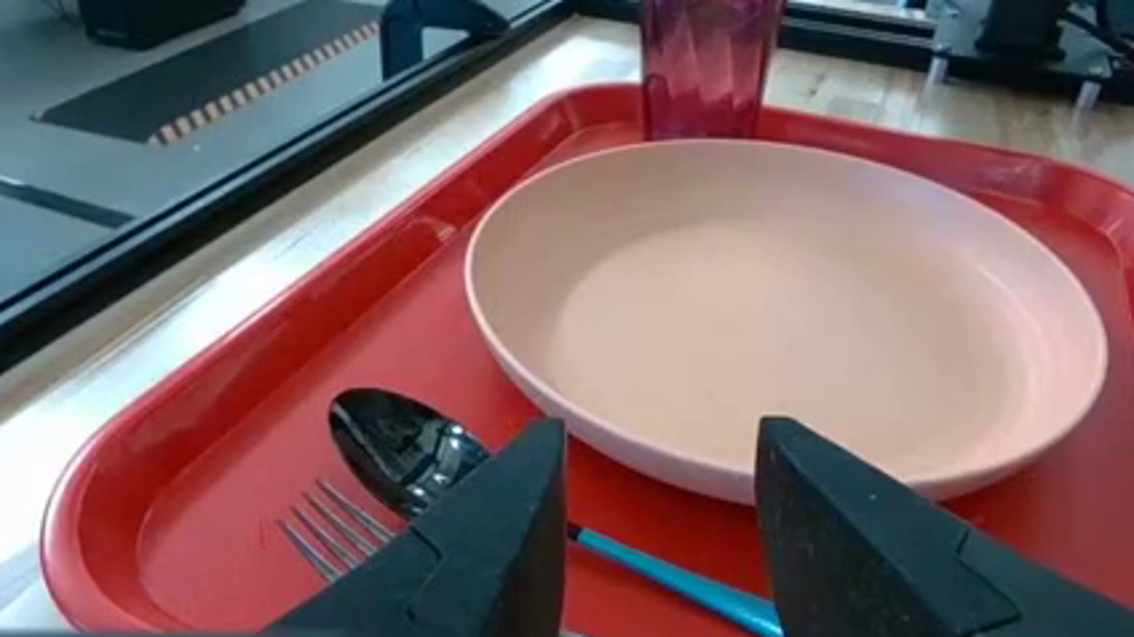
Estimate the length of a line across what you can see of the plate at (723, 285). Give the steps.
True size ~ 23.6 cm
Edge pixels: (477, 321), (1097, 321)
Size in pixels = 1097 - 477 = 620 px
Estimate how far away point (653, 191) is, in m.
0.444
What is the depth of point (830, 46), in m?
0.700
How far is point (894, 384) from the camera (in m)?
0.342
